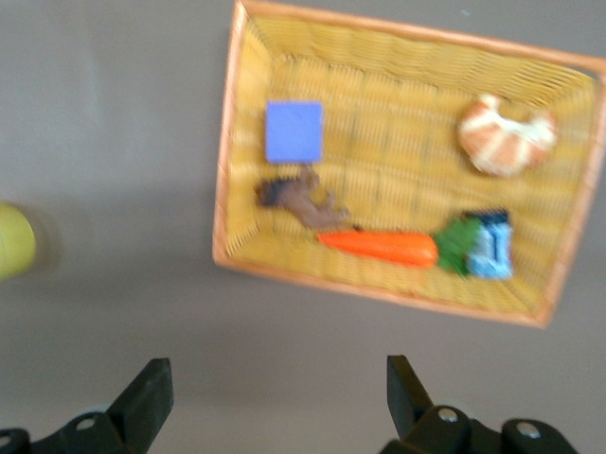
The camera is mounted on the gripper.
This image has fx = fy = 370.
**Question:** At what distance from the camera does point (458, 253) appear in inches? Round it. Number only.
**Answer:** 17

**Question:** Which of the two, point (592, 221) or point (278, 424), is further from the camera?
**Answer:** point (278, 424)

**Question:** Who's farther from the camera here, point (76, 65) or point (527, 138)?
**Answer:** point (76, 65)

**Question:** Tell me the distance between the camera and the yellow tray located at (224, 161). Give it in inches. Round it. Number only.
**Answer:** 16

